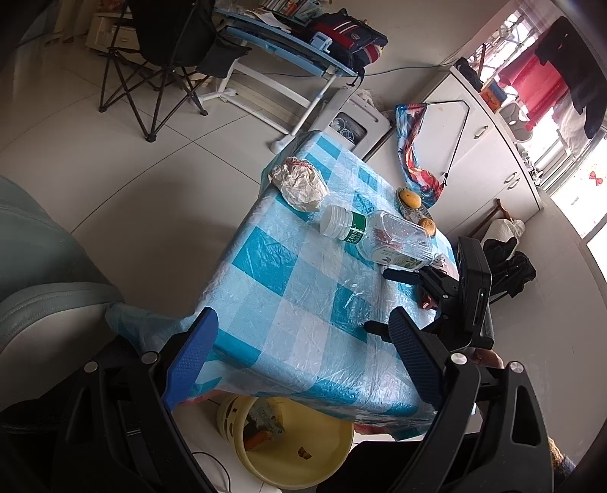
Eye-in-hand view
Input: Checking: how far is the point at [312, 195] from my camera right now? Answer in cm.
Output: 28 cm.
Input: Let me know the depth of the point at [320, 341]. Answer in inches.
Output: 8 in.
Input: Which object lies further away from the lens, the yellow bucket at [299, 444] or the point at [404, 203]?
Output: The point at [404, 203].
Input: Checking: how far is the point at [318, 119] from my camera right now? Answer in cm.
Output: 119 cm.
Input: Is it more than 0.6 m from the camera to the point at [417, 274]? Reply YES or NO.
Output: NO.
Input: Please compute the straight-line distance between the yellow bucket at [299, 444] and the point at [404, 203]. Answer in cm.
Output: 62 cm.
